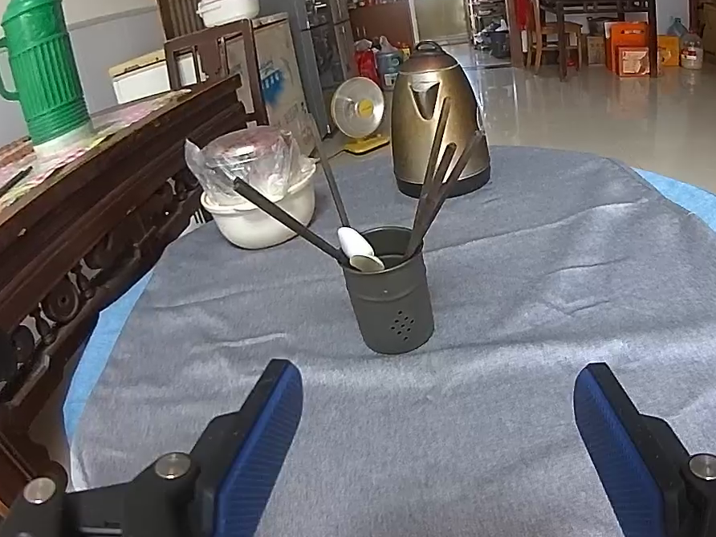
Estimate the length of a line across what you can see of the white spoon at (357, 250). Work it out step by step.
True span ~ 5.0 cm
Edges: (341, 227), (373, 272)
Span in pixels = sqrt((373 - 341)**2 + (272 - 227)**2) = 55 px
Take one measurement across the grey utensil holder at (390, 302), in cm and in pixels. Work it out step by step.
True span ~ 12.7 cm
Edges: (377, 227), (398, 353)
Span in pixels = sqrt((398 - 377)**2 + (353 - 227)**2) = 128 px
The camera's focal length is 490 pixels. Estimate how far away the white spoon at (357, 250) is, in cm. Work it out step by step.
Depth = focal length * true span / span in pixels = 490 * 5.0 / 55 = 44.5 cm
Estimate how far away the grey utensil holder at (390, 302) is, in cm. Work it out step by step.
Depth = focal length * true span / span in pixels = 490 * 12.7 / 128 = 48.6 cm
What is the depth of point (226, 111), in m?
1.055
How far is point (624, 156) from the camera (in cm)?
238.9
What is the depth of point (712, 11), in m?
3.921
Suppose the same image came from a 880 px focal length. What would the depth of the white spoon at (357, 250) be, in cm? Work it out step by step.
Depth = focal length * true span / span in pixels = 880 * 5.0 / 55 = 80.0 cm
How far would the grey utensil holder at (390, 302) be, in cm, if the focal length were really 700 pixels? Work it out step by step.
Depth = focal length * true span / span in pixels = 700 * 12.7 / 128 = 69.5 cm
